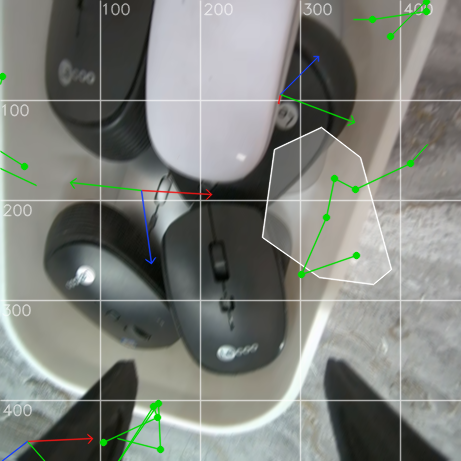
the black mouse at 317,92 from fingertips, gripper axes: 1 inch right, 3 inches up, 2 inches forward
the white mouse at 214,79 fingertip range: 4 inches
